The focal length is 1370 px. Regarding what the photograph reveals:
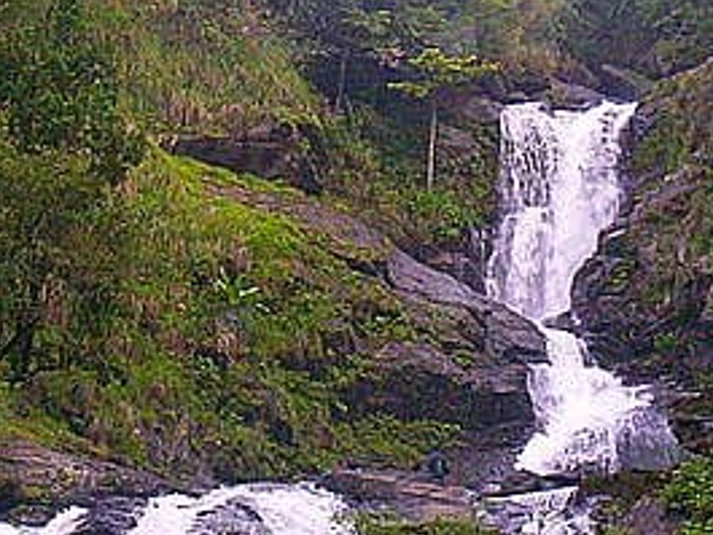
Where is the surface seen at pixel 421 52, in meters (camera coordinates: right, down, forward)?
(1.23, -4.06, 26.00)

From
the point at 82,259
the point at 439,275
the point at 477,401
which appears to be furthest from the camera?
the point at 439,275

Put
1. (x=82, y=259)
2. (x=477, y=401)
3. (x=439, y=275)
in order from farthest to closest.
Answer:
(x=439, y=275), (x=477, y=401), (x=82, y=259)

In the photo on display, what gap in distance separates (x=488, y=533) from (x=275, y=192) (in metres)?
12.5

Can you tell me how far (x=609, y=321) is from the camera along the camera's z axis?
21828mm

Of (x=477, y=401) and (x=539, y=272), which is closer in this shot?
(x=477, y=401)

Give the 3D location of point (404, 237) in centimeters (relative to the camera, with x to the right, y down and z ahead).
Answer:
(84, -51, 2373)

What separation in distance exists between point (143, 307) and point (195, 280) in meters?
1.52

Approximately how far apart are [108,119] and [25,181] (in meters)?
1.68

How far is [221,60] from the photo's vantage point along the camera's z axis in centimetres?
2332

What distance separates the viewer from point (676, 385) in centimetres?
1914

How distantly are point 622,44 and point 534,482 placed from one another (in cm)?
1791

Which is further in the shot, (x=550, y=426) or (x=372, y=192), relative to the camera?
(x=372, y=192)

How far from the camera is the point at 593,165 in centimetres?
2541

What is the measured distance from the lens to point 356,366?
1865 centimetres

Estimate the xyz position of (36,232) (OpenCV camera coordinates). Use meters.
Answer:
(-3.46, -0.37, 14.91)

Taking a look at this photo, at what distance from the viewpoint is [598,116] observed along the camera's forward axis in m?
26.6

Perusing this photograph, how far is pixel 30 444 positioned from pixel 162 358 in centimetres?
328

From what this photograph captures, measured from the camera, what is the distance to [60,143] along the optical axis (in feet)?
50.6

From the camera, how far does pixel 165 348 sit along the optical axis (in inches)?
678

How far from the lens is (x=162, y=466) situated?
1585cm

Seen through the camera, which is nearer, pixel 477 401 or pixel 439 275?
pixel 477 401

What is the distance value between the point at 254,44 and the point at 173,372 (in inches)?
351
